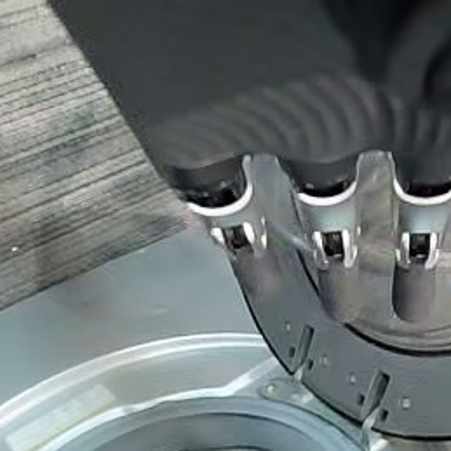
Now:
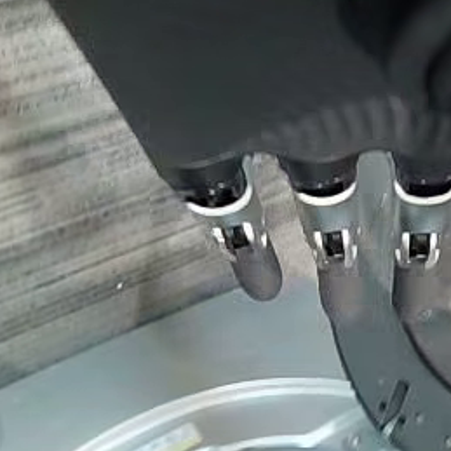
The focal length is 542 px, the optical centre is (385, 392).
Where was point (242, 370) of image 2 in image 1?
[153, 328]
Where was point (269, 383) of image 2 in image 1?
[181, 340]
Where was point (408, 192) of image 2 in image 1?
on the gripper
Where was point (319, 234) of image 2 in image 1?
on the gripper
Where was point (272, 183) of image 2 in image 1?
hidden
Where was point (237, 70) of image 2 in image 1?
on the gripper
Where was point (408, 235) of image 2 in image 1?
on the gripper
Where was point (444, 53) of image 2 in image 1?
on the gripper
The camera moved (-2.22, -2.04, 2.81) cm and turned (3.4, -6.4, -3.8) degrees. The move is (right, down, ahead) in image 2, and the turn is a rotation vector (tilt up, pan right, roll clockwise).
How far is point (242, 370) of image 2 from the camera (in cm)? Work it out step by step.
Match in image 1: (153, 328)
Lens distortion: small
With the camera's turn undone = (153, 328) rotated by (-3.4, 6.4, 3.8) degrees = (226, 350)
Parallax in y = 350 − 370 = -20 px
Pixels from centre = 350 − 392 = -42 px
Depth = (focal length × move down − pixels from centre × move ahead) / parallax = (542 × (-2.04) − (-42) × 2.81) / (-20) = (-1105.68 − (-118.02)) / (-20) = -987.66 / (-20) = 49.4 cm
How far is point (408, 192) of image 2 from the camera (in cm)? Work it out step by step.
Match in image 1: it moves with the camera, so can't triangulate
Depth by eye ≈ 12.2 cm
